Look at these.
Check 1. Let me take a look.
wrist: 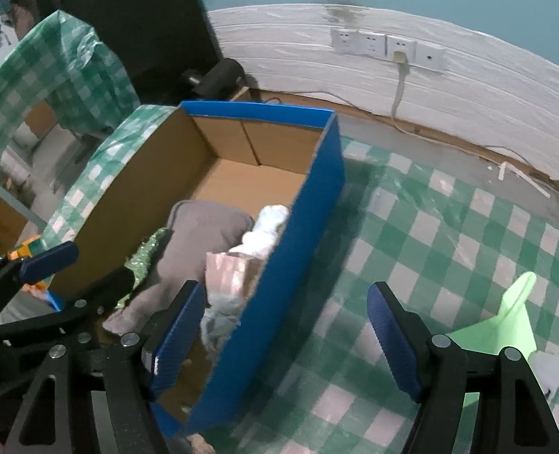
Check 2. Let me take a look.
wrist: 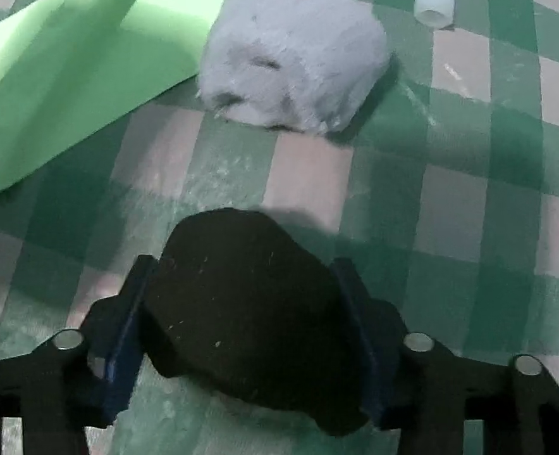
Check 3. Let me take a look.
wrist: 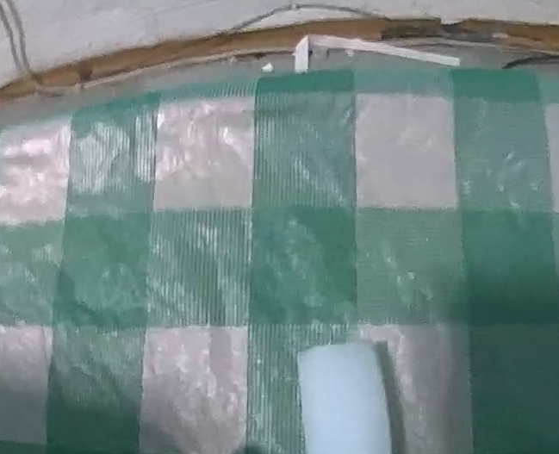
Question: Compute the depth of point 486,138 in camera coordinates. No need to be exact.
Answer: 15 centimetres.

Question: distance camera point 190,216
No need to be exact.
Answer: 15 centimetres.

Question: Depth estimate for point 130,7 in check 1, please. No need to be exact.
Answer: 53 centimetres.

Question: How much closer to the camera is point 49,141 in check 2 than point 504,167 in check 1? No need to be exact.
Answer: 51 centimetres.

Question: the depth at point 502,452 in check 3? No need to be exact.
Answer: 12 centimetres.

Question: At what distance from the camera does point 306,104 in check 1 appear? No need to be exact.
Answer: 97 centimetres.

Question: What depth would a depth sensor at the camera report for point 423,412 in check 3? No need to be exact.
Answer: 13 centimetres.

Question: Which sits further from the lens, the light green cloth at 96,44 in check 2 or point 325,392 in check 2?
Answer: The light green cloth at 96,44 in check 2.

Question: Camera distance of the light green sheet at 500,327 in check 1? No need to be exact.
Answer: 20 centimetres.

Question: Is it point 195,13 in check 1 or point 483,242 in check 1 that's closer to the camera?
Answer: Point 483,242 in check 1.

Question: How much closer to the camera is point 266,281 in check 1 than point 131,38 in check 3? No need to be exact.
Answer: 55 centimetres.

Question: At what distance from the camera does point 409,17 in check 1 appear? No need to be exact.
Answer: 48 centimetres.

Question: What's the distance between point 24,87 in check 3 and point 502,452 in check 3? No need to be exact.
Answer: 85 centimetres.

